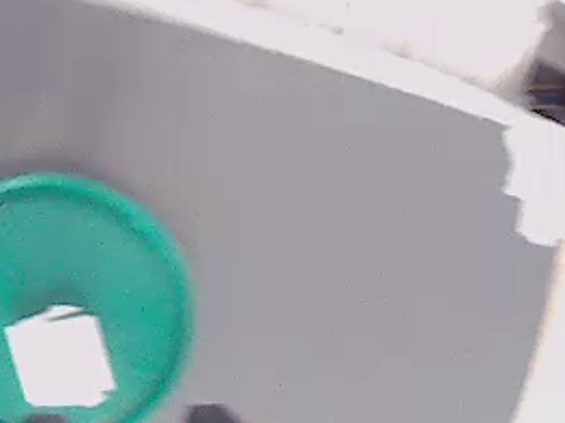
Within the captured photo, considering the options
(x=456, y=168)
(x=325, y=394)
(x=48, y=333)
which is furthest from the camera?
(x=456, y=168)

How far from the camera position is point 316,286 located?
0.636 feet

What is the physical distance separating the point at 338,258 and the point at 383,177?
0.032 m

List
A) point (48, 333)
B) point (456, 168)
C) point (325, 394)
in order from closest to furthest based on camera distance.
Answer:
point (48, 333) < point (325, 394) < point (456, 168)

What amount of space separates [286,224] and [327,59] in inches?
2.34

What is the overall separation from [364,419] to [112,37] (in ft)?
0.522

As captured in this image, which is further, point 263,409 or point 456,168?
point 456,168

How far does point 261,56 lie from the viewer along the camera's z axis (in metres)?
0.200

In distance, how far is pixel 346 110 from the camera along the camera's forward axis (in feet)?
0.674

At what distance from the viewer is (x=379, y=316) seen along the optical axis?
19.8 centimetres

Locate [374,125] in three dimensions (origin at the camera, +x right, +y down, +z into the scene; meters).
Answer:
(0.033, -0.029, 0.208)

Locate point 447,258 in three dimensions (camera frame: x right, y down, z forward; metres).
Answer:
(0.063, 0.020, 0.208)

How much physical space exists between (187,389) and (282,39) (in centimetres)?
12.1

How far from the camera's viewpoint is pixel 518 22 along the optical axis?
0.274m

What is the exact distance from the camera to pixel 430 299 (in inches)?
8.03

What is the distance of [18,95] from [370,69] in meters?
0.121

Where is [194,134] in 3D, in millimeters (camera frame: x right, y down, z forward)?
(-28, -25, 191)

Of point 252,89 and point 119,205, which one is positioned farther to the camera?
point 252,89

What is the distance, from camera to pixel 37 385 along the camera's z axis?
16.5 centimetres

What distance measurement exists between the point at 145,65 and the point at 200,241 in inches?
2.34

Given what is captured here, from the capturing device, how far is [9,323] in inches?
6.53

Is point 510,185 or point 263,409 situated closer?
point 263,409

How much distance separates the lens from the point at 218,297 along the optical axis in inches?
7.30
